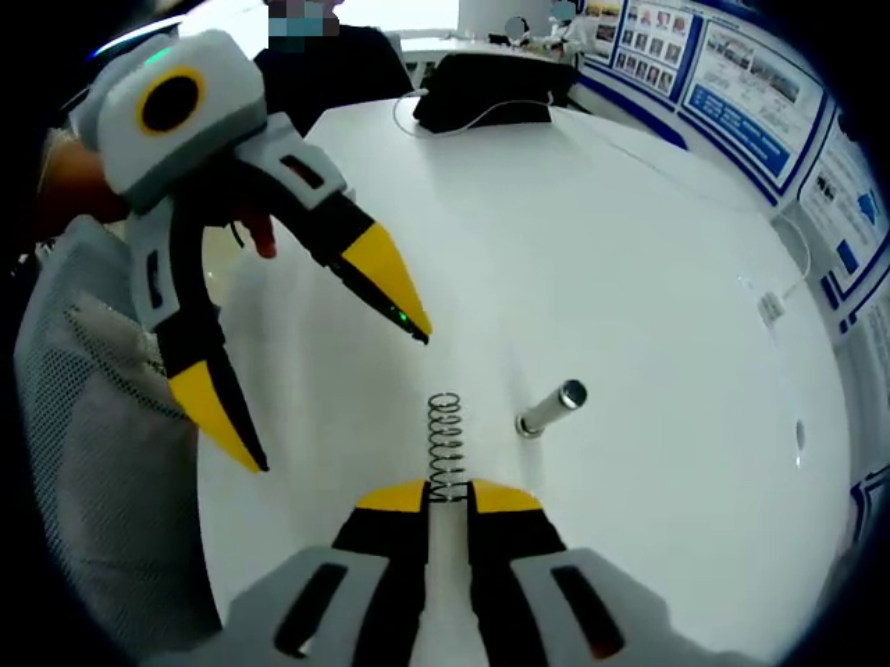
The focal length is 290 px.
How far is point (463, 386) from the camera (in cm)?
16.2
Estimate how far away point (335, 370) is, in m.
0.16
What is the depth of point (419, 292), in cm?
19.1
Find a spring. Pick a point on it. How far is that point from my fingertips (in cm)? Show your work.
Where the fingertips would meet: at (458, 477), depth ≈ 12.5 cm
Spring: at (447, 468), depth ≈ 14.1 cm
Ahead = object depth - fingertip depth = 14.1 - 12.5 = 1.6 cm
Right of the fingertips ≈ -0.6 cm
Down from the fingertips ≈ 0.3 cm
Total distance = √(ahead² + right² + down²) = √(1.6² + (-0.6)² + 0.3²) = 1.7 cm
